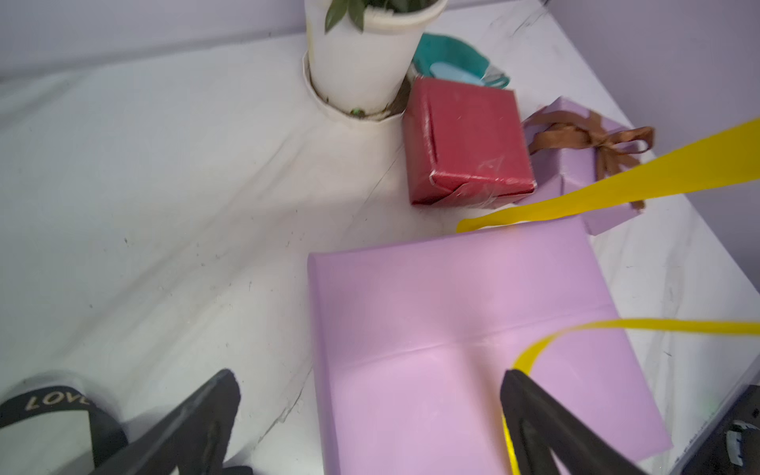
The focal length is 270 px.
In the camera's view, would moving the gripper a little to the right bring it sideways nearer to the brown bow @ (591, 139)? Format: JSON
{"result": "yes"}
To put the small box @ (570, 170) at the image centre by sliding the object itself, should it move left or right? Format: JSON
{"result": "left"}
